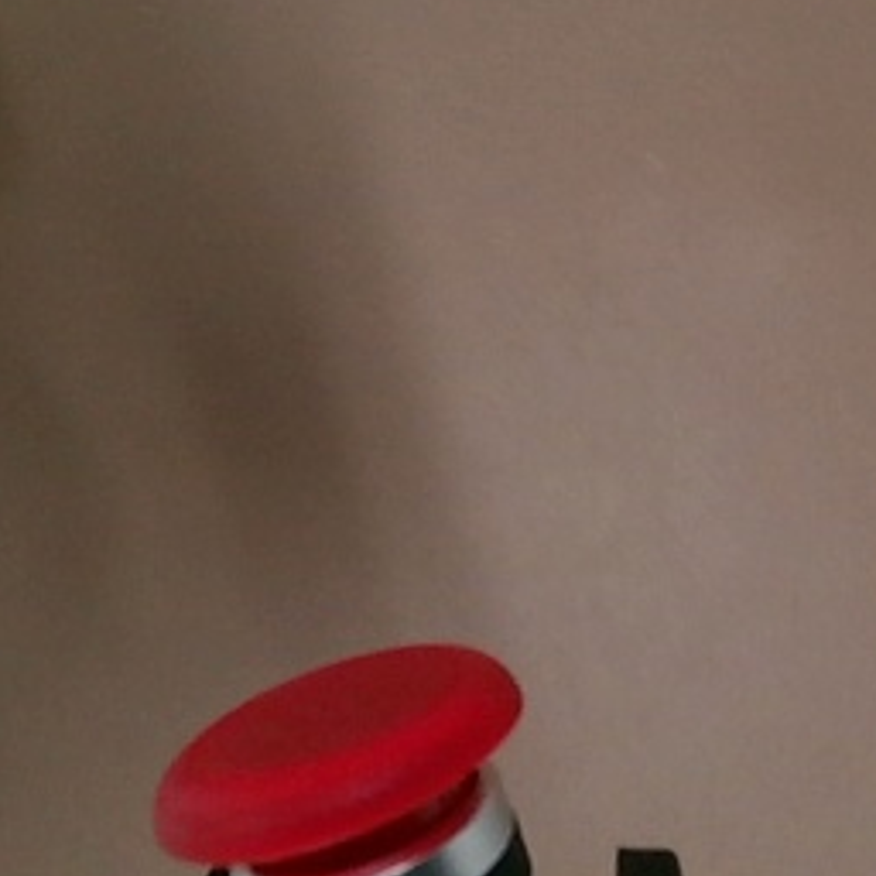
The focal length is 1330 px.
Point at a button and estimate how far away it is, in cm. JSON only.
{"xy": [340, 751], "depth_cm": 12.7}
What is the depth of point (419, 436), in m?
0.425
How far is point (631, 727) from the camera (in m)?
0.435
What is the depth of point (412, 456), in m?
0.425
